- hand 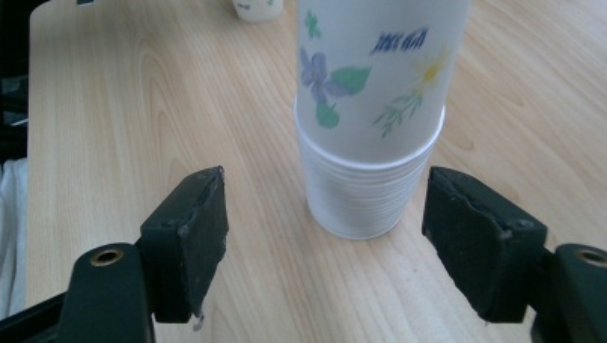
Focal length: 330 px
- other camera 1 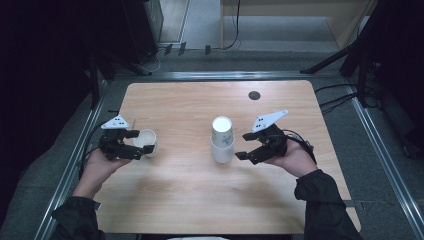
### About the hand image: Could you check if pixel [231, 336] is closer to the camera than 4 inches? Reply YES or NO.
NO

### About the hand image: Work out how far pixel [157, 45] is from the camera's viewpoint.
around 13.8 inches

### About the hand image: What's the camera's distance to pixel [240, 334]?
around 8.1 inches

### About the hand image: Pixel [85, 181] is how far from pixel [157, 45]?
around 6.5 inches

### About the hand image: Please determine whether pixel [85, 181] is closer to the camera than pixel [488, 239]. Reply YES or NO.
NO

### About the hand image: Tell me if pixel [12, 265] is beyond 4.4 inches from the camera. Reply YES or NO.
YES

